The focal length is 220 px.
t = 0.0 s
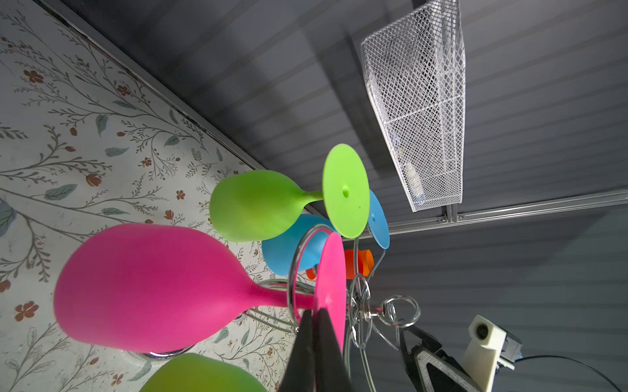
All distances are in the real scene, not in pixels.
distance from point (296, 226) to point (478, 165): 56 centimeters
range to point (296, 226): 32 centimeters
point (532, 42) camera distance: 34 centimeters
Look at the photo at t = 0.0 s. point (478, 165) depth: 59 centimeters
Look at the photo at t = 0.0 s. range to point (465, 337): 71 centimeters
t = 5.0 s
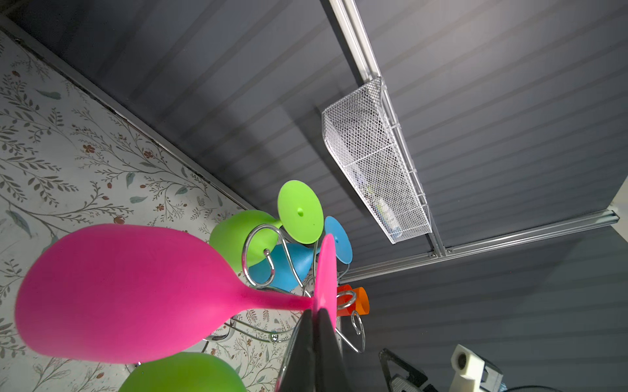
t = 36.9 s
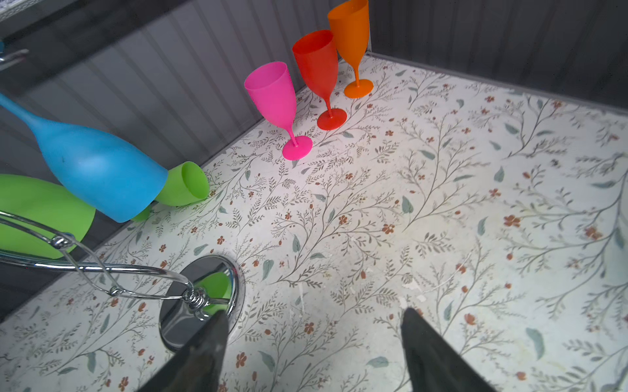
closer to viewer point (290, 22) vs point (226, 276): Point (226, 276)
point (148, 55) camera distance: 45 centimeters
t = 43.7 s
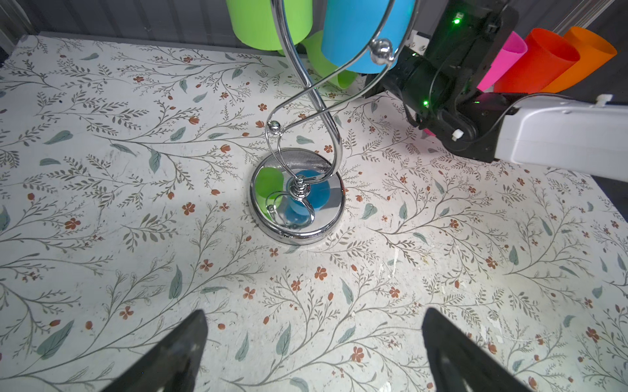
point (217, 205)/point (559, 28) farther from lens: Point (559, 28)
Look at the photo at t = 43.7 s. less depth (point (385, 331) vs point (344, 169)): Point (385, 331)
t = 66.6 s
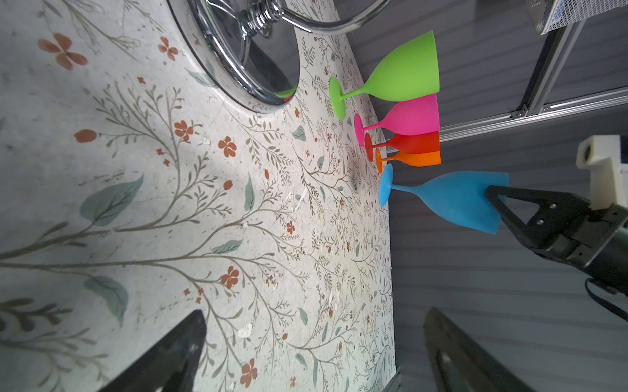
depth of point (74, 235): 10 centimeters
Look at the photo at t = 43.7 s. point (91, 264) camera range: 25 centimeters
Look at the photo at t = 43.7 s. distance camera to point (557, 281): 36 centimeters
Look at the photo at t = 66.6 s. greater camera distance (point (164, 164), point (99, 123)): Point (164, 164)
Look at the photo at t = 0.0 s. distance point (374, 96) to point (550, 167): 62 centimeters
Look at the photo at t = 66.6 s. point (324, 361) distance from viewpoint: 28 centimeters
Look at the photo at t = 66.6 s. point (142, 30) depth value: 13 centimeters
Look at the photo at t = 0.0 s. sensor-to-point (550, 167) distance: 58 centimeters
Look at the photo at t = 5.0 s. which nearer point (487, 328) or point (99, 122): Point (99, 122)
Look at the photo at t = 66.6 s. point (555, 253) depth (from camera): 23 centimeters
